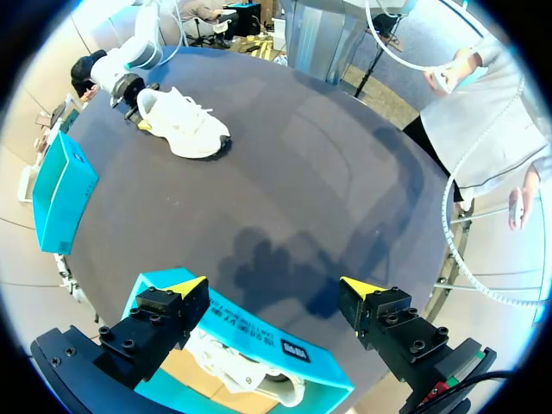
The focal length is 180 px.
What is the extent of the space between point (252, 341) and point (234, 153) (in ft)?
1.199

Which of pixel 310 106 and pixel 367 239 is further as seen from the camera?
pixel 310 106

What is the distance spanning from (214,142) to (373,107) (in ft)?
5.974

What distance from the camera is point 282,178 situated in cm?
37.9

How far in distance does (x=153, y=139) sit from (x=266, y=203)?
361 millimetres

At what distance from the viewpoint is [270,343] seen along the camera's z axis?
9.06 inches

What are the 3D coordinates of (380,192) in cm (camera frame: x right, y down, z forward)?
(25.6, -4.4, 38.7)

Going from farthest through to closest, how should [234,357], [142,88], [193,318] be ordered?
[142,88] → [234,357] → [193,318]

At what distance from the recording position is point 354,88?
146.2 centimetres

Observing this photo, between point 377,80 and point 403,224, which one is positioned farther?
point 377,80

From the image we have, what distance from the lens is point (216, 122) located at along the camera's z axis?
13.15 inches

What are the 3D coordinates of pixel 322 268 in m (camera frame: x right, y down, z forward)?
(0.095, 0.114, 0.343)

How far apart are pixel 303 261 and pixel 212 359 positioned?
0.248m

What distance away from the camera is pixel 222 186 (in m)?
0.368

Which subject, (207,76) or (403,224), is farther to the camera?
(207,76)

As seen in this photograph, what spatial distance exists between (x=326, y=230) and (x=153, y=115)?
46.4 cm

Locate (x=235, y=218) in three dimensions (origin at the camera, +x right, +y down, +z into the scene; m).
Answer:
(-0.076, 0.015, 0.355)

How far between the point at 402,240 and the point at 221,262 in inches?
16.50

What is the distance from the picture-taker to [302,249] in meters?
0.349

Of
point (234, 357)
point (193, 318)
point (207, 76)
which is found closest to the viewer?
point (193, 318)

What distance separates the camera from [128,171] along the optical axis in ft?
1.195

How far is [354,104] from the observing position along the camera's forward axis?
0.447 m

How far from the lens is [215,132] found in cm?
32.8
